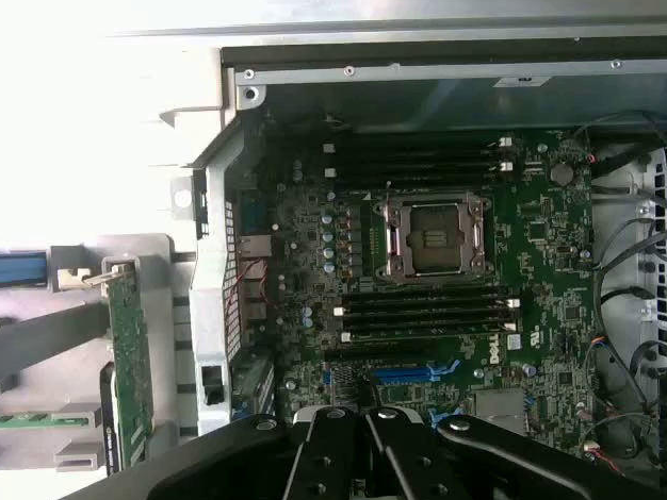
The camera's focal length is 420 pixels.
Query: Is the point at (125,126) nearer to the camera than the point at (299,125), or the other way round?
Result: point at (299,125)
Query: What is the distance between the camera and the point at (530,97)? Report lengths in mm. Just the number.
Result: 280
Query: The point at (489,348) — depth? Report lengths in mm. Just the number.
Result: 366
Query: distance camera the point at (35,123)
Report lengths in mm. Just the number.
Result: 369
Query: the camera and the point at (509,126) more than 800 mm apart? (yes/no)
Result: No
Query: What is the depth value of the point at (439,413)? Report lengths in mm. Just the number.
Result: 365
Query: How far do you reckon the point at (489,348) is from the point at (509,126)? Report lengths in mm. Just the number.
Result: 193
